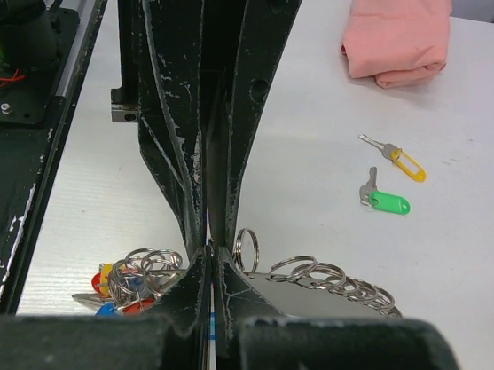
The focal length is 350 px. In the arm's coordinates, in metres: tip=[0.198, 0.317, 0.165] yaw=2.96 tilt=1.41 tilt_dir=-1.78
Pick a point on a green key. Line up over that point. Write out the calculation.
Green key: pixel (382, 201)
Going straight down, the gripper lands at: (183, 327)
Gap right in the picture ≈ 0.207 m
Gap up in the picture ≈ 0.135 m
Picture right, in the arm's axes = (cos(yaw), sin(yaw)) = (cos(2.96), sin(2.96)) = (-0.984, 0.181)
Picture up, in the arm's axes = (-sin(yaw), cos(yaw)) = (-0.181, -0.984)
Move = gap right × picture right + gap up × picture up = 0.207 × (-0.984, 0.181) + 0.135 × (-0.181, -0.984) = (-0.228, -0.095) m
Goal = tip + move = (0.198, 0.317) + (-0.228, -0.095) = (-0.030, 0.222) m
Length of the move = √((-0.228)² + (-0.095)²) = 0.247 m
Lined up to begin with (within 0.02 m)? 0.247 ≥ 0.02, so no
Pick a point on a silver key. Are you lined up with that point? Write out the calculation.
Silver key: pixel (387, 148)
Going straight down, the gripper lands at: (183, 327)
Gap right in the picture ≈ 0.234 m
Gap up in the picture ≈ 0.214 m
Picture right, in the arm's axes = (cos(yaw), sin(yaw)) = (cos(2.96), sin(2.96)) = (-0.984, 0.181)
Picture up, in the arm's axes = (-sin(yaw), cos(yaw)) = (-0.181, -0.984)
Move = gap right × picture right + gap up × picture up = 0.234 × (-0.984, 0.181) + 0.214 × (-0.181, -0.984) = (-0.269, -0.168) m
Goal = tip + move = (0.198, 0.317) + (-0.269, -0.168) = (-0.071, 0.149) m
Length of the move = √((-0.269)² + (-0.168)²) = 0.317 m
Lined up (within 0.02 m)? 0.317 ≥ 0.02, so no
